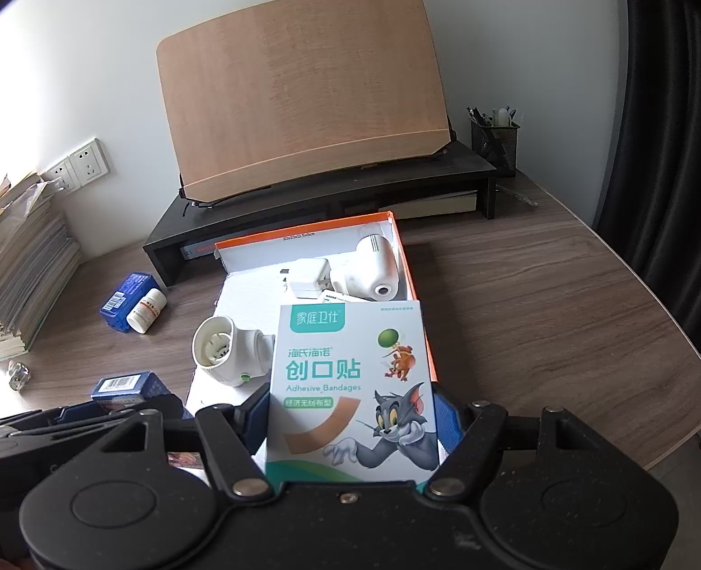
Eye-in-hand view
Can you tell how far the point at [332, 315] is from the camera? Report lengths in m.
0.143 m, roughly.
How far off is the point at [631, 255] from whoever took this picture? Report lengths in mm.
Somewhere near 598 mm.
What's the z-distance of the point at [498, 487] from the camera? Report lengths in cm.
5.0 cm, roughly.
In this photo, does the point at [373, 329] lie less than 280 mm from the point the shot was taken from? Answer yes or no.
yes
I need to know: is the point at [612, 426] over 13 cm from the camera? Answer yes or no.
yes
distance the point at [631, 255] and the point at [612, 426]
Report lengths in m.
About 0.639 m apart.
